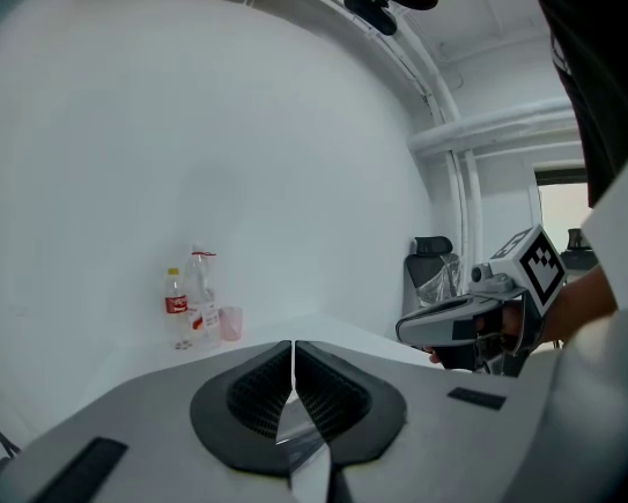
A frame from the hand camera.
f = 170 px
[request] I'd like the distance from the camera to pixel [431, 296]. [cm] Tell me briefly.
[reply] Looks like 118.3 centimeters.
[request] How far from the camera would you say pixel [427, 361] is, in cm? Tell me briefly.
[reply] About 36.8 centimeters.
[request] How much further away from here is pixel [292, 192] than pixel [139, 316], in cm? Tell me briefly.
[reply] 32.2 centimeters more distance.
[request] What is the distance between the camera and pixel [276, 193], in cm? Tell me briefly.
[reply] That's 61.3 centimeters.
